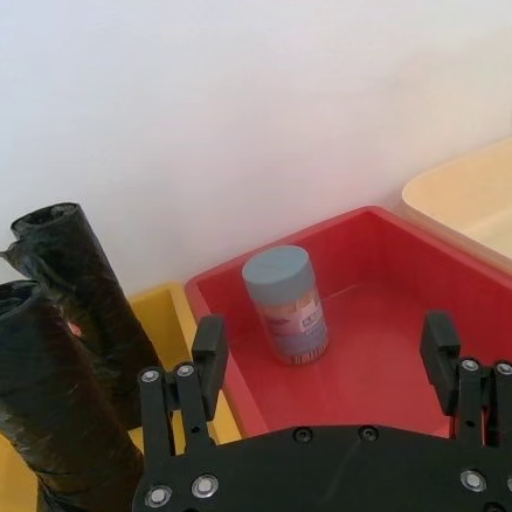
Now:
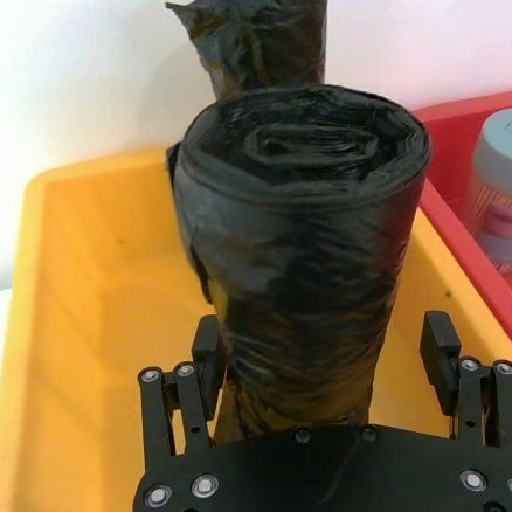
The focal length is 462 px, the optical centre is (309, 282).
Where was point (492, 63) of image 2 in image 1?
[264, 222]
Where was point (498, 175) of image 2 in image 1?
[257, 295]
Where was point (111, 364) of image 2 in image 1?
[4, 501]
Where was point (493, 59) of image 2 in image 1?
[263, 219]
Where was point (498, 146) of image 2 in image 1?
[249, 276]
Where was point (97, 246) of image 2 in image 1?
out of view
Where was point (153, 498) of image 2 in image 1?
on the gripper
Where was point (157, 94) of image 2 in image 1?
hidden
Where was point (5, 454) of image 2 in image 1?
out of view
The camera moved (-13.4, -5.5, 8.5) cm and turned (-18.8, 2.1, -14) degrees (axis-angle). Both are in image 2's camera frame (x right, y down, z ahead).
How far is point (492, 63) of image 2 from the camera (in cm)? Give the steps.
Match in image 1: (264, 222)
Lens distortion: small
Corrected for the turn = (264, 222) rotated by (18.8, -2.1, 14) degrees = (279, 43)
Parallax in x = 279 - 492 = -213 px
Pixels from centre = 279 - 309 = -30 px
Depth = (focal length · move right - pixels from centre · move ahead) / parallax = (462 · (-13.4) - (-30) · 8.5) / (-213) = (-6190.8 - (-255)) / (-213) = -5935.8 / (-213) = 27.9 cm
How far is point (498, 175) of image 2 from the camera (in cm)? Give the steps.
Match in image 1: (257, 295)
Lens distortion: small
Corrected for the turn = (257, 295) rotated by (18.8, -2.1, 14) degrees = (254, 124)
Parallax in x = 254 - 498 = -244 px
Pixels from centre = 254 - 309 = -55 px
Depth = (focal length · move right - pixels from centre · move ahead) / parallax = (462 · (-13.4) - (-55) · 8.5) / (-244) = (-6190.8 - (-467.5)) / (-244) = -5723.3 / (-244) = 23.5 cm
